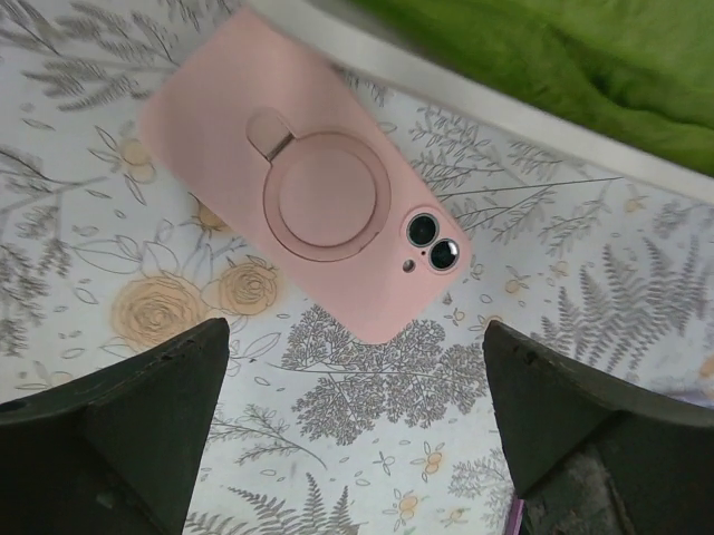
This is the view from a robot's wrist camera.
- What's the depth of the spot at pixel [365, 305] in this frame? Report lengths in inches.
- 8.4 in.
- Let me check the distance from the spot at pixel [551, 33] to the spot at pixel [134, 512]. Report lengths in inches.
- 7.1 in.
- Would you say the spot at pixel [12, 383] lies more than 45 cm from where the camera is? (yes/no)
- No.
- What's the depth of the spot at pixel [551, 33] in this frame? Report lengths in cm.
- 14.6 cm.
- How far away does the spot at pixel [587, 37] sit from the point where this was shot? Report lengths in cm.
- 14.5 cm.
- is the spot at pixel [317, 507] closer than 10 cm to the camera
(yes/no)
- No.
